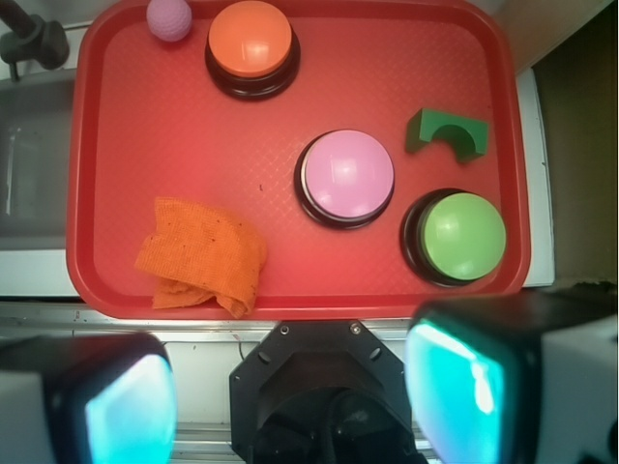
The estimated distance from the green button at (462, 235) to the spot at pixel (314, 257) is 12.3 cm.
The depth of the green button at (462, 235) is 25.3 cm.
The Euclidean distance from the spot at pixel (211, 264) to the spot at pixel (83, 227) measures 12.9 cm.
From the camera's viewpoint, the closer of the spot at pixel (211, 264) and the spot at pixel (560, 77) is the spot at pixel (211, 264).
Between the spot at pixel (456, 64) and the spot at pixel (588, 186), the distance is 16.5 cm.
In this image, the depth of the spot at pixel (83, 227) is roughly 26.7 cm.
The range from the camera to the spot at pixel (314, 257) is 28.4 cm.
